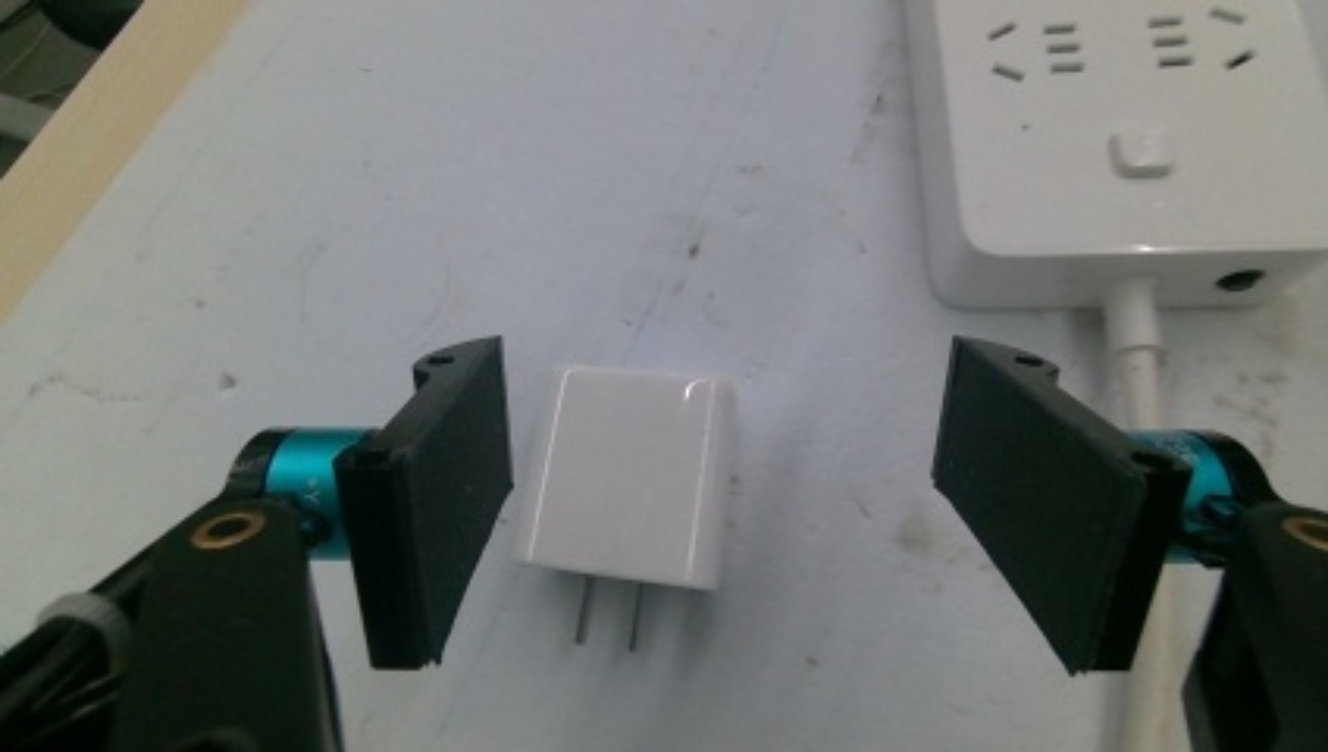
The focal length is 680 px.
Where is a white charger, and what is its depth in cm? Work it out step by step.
Pixel: (631, 474)
Edges: (523, 496), (723, 518)
Size in pixels = √((723 − 523)² + (518 − 496)²) = 201 px
Real size ≈ 4.6 cm
Depth = focal length × real size ÷ size in pixels = 680 × 4.6 ÷ 201 = 15.6 cm
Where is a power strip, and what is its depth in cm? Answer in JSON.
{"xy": [1122, 148], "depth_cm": 16.1}
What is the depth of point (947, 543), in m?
0.168
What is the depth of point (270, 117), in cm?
24.3
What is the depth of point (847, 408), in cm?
18.2
